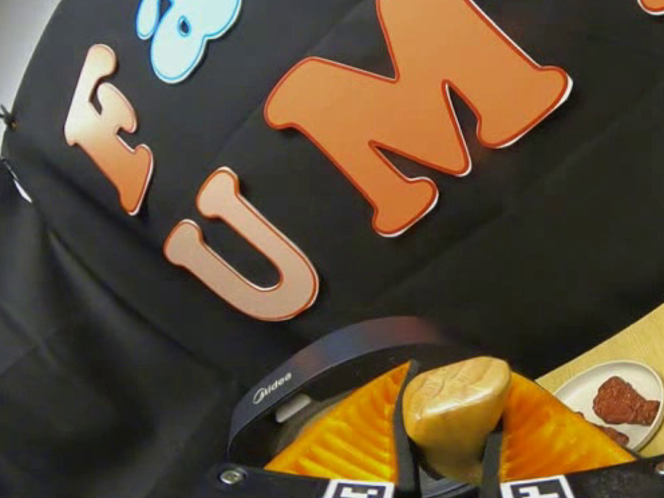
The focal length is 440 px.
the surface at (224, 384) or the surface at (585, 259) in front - The surface at (585, 259).
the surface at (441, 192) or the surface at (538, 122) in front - The surface at (538, 122).
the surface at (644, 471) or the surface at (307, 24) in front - The surface at (644, 471).
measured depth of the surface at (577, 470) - 78mm.
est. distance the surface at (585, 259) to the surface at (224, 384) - 892mm.
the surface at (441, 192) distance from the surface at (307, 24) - 356mm.
